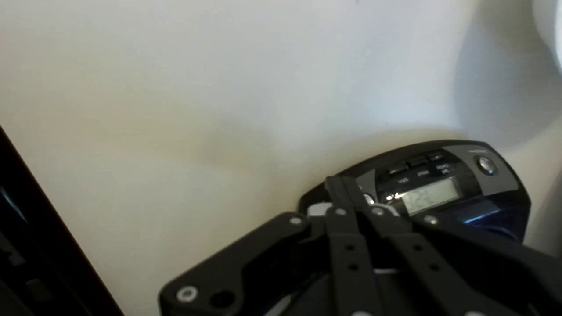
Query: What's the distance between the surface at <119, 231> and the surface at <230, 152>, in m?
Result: 0.070 m.
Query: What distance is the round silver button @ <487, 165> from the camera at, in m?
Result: 0.193 m.
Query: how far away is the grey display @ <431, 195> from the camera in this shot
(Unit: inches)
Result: 7.1 in.
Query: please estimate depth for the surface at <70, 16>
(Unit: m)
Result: 0.120 m.
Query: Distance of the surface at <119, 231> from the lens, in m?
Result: 0.167 m.
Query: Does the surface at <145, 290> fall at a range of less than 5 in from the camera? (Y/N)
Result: N.
